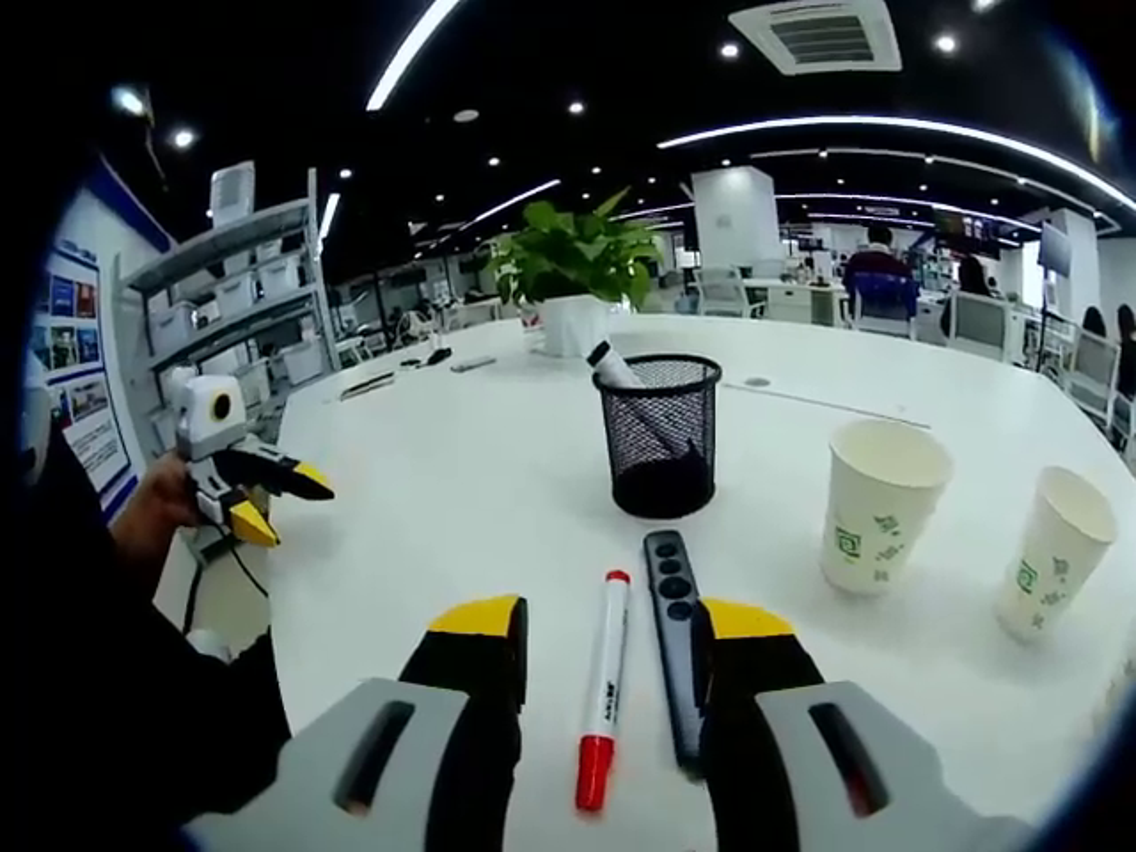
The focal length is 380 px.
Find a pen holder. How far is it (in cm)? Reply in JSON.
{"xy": [661, 421], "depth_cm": 23.1}
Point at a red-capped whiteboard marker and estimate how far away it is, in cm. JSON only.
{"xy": [597, 744], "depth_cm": 10.8}
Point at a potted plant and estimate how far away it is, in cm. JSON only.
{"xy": [574, 261], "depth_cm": 63.8}
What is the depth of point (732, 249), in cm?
447.3
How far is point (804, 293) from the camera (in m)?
2.519
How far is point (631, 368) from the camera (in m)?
0.290
